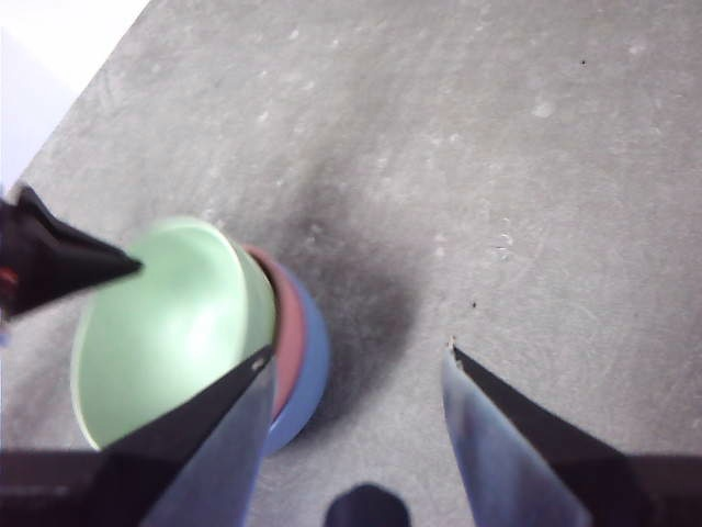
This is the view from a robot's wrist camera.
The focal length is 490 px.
- What is the forward (approach-axis) distance from the jaw tips to the green bowl seen at (166, 331)? I need it in centimeters.
- About 18.6 centimeters, forward only.
- so is the green bowl seen at (166, 331) left of the tool tip or what
Yes or no?
- Yes
- how much left or right till im lined up with the red bowl seen at (287, 331)
I need it in centimeters.
- 4.2 centimeters to the left, approximately.
